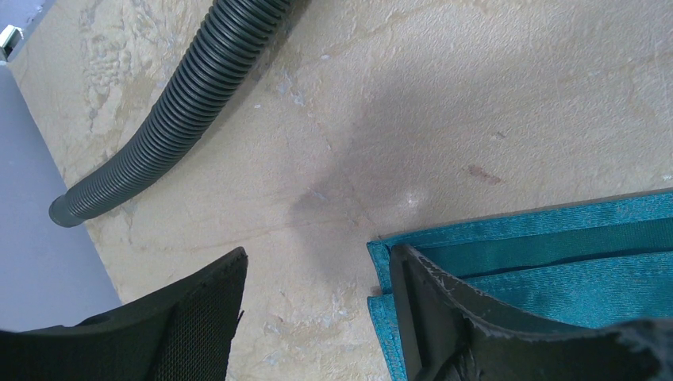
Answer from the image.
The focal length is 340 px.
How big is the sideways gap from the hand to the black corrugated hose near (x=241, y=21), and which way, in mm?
31 mm to the left

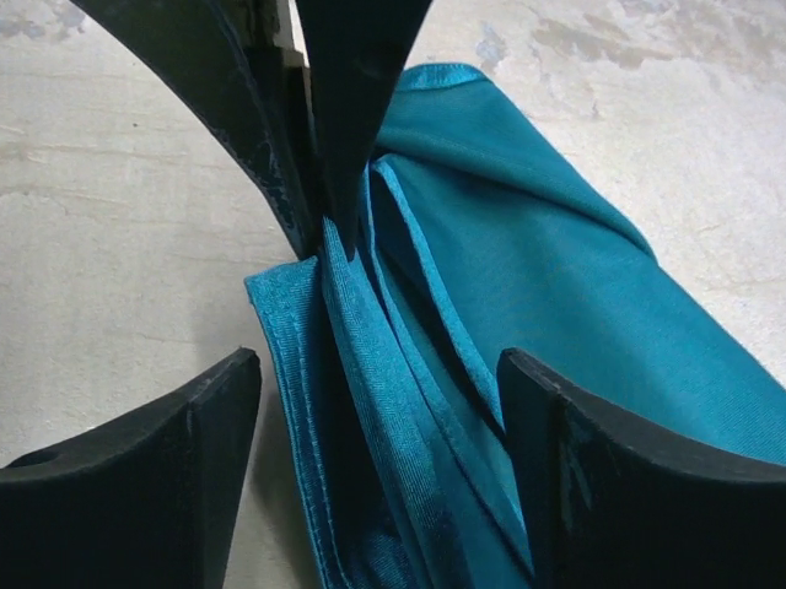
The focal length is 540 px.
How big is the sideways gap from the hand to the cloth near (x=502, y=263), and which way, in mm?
43 mm to the right

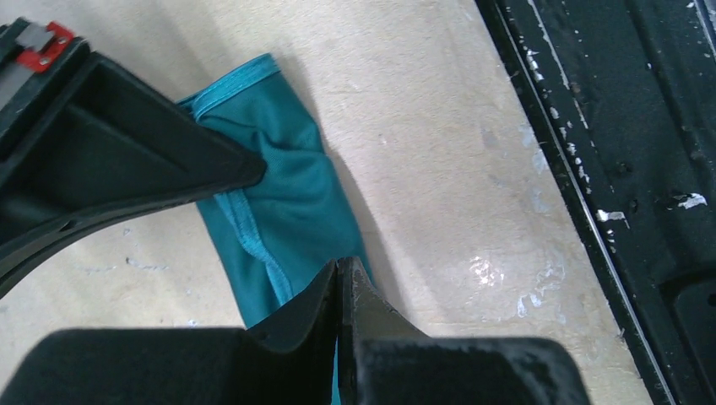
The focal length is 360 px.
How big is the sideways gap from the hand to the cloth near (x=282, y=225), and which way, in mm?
32 mm to the left

